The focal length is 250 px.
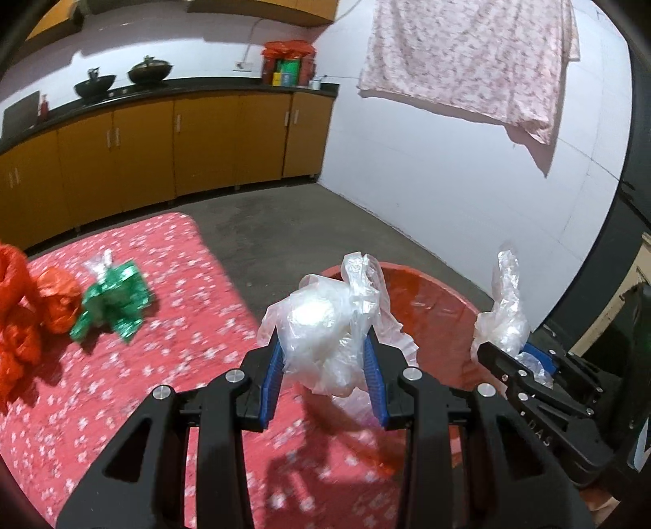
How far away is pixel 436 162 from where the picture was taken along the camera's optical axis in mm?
1216

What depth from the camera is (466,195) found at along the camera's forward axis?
114.2cm

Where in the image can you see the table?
(122, 391)

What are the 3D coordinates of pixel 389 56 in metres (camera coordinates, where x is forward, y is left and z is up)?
(1.126, -0.402, 1.293)

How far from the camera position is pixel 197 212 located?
137.7 centimetres

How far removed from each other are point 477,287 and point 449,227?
37.8 cm

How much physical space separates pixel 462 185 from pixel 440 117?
1.285 ft

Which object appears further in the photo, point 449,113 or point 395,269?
point 449,113

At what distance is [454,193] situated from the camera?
1195 mm

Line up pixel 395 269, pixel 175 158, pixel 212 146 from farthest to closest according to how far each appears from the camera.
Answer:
1. pixel 212 146
2. pixel 175 158
3. pixel 395 269

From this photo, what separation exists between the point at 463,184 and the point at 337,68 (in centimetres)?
129.8

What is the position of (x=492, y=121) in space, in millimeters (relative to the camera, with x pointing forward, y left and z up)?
(877, -820, 701)

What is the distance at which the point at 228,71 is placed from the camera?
1.45m

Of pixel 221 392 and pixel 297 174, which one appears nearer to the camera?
pixel 221 392

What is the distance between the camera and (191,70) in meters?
1.27

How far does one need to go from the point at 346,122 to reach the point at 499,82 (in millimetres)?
1125

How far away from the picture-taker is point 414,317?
38.1cm

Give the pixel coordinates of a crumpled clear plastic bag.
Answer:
(322, 326)

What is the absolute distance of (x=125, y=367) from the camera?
6.41 inches
